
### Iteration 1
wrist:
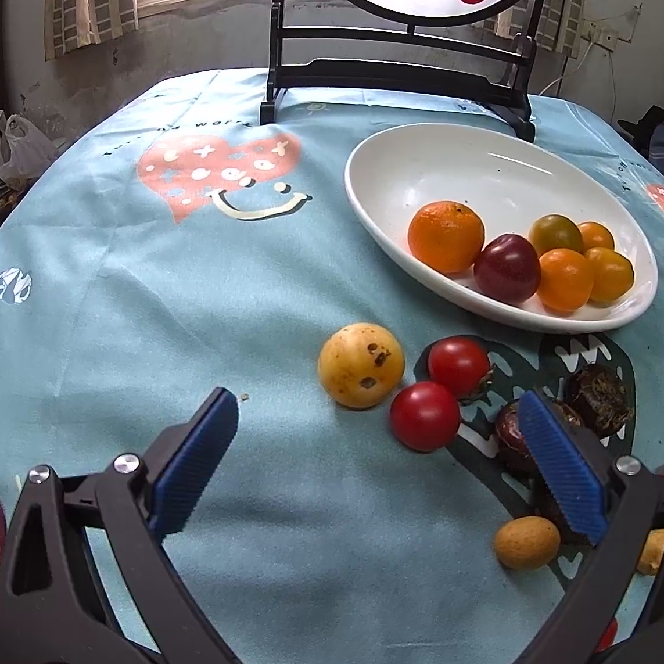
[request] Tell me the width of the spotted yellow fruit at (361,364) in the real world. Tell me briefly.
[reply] Something like 1.5 inches.

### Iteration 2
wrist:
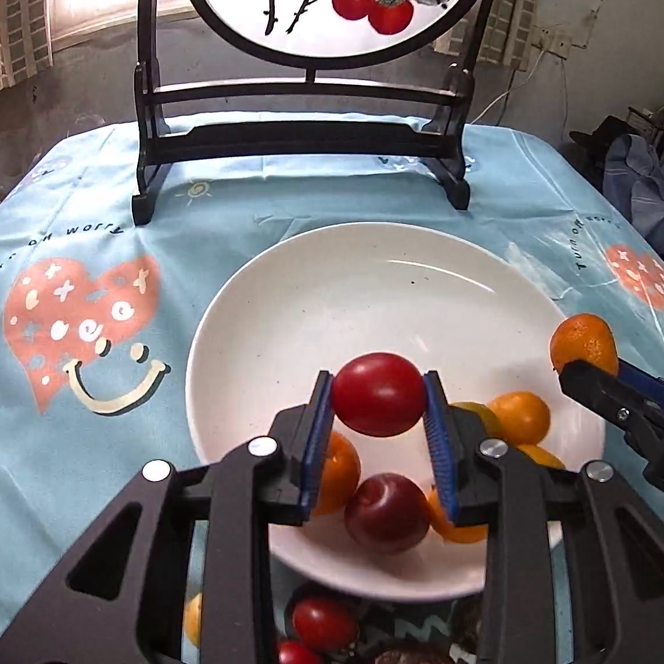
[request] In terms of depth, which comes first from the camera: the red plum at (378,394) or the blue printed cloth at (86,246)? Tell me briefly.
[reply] The red plum, by the look of it.

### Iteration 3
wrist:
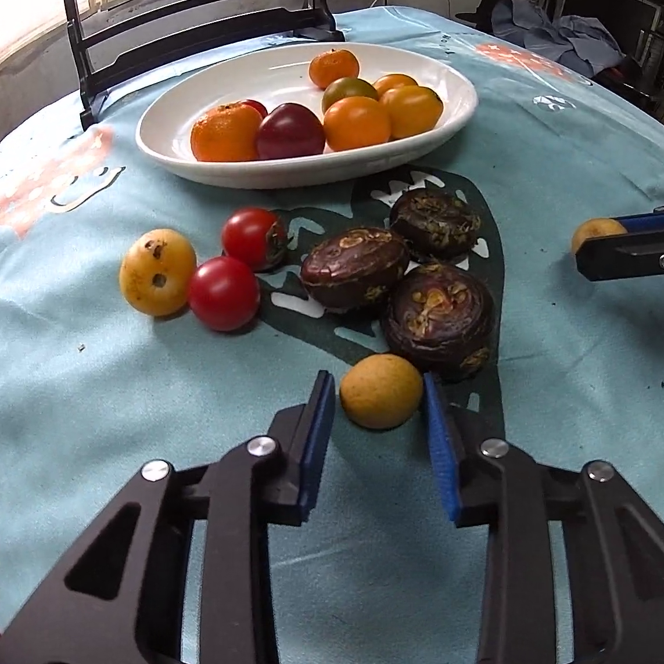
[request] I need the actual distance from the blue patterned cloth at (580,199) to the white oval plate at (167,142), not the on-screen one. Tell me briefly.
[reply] About 11.4 inches.
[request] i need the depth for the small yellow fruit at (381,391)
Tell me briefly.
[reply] It's about 4.2 inches away.
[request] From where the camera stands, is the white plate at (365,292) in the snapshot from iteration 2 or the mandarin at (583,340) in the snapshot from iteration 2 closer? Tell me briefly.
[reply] Going with the mandarin.
